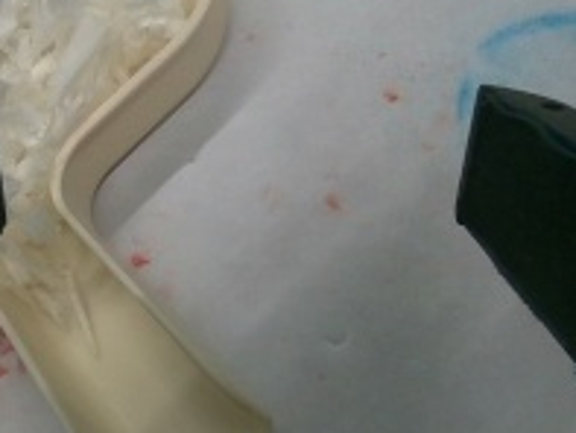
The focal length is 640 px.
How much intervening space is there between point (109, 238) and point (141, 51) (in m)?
0.045

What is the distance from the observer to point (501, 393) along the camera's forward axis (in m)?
0.120

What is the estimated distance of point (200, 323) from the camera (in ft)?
0.445

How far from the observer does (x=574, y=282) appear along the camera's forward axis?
0.084 metres

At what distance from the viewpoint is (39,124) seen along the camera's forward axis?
135 mm

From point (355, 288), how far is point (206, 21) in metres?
0.071

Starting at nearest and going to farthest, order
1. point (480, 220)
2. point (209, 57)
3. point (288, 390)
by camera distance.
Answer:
point (480, 220) → point (288, 390) → point (209, 57)

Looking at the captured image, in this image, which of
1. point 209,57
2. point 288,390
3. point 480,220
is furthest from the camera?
point 209,57

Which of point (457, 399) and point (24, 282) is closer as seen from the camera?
point (457, 399)

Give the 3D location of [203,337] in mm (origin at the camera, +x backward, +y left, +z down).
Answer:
(-134, 18, 25)

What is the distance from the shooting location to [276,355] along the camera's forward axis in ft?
0.425

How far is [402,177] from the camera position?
140mm

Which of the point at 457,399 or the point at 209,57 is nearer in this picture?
the point at 457,399

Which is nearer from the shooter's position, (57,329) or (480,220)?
(480,220)

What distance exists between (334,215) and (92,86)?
62mm

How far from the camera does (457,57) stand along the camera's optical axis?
149 millimetres

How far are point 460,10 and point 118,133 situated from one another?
0.284 ft

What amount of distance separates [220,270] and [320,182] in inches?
1.15

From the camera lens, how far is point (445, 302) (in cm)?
12.8

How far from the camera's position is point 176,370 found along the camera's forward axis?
0.434 ft

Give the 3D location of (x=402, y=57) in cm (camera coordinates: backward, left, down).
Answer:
(-15.3, -2.6, -3.8)

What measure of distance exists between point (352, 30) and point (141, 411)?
10.2 cm

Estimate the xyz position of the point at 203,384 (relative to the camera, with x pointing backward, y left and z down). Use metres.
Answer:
(-0.130, 0.018, 0.034)
